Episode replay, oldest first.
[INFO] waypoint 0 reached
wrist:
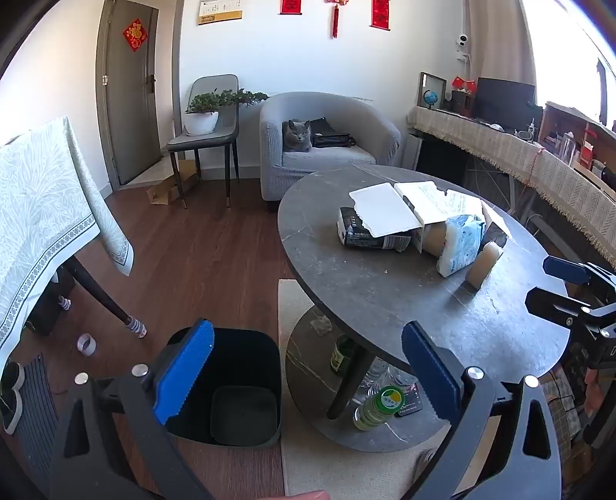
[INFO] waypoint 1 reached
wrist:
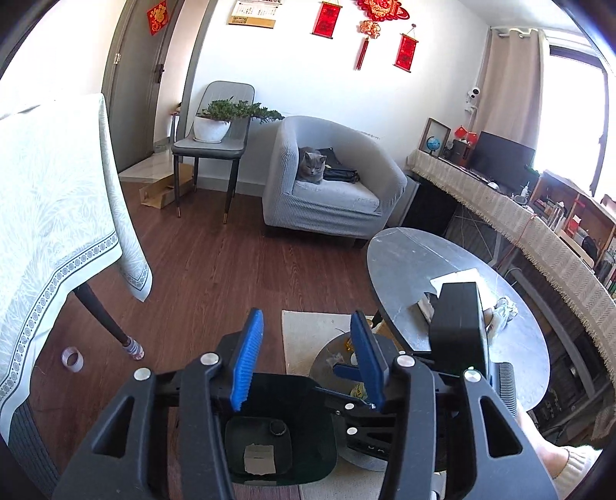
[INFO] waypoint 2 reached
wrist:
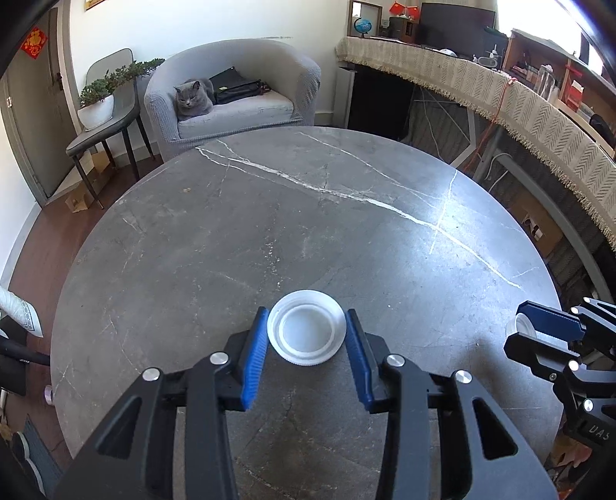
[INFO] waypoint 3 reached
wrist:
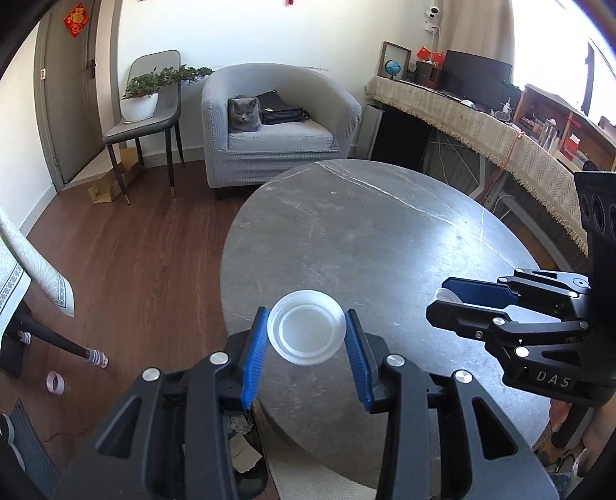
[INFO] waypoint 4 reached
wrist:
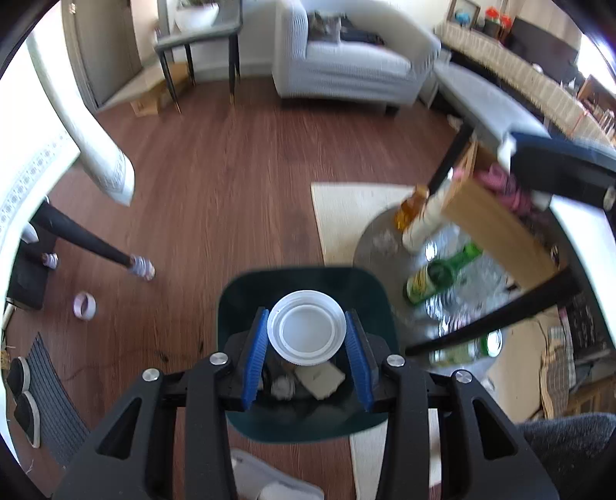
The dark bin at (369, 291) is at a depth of 332 mm.
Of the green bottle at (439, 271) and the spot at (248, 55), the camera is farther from the spot at (248, 55).
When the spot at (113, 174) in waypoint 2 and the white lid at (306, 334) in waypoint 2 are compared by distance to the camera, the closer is the white lid at (306, 334) in waypoint 2.
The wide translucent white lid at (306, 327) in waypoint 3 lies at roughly 122 mm from the camera.
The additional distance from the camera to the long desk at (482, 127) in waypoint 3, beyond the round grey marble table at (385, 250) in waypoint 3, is 444 mm.
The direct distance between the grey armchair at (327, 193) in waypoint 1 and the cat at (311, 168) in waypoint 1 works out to 157 mm.
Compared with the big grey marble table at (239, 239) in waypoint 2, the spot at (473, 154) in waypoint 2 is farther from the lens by 659 mm.
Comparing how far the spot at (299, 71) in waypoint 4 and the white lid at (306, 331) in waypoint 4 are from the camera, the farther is the spot at (299, 71) in waypoint 4.
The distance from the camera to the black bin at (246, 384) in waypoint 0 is 565 mm.
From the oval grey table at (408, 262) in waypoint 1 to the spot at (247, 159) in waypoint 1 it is 1477 mm.
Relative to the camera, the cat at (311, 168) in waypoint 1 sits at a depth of 1043 mm.
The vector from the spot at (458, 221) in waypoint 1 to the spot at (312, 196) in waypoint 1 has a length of 1341 mm.
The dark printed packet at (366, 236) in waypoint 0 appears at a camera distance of 221 mm.
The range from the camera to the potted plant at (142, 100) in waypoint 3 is 771 mm.
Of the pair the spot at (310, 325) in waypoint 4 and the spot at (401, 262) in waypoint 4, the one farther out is the spot at (401, 262) in waypoint 4.
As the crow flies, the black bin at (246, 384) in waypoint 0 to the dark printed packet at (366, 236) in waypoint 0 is 554 mm.
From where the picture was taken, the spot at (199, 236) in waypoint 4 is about 633 mm away.
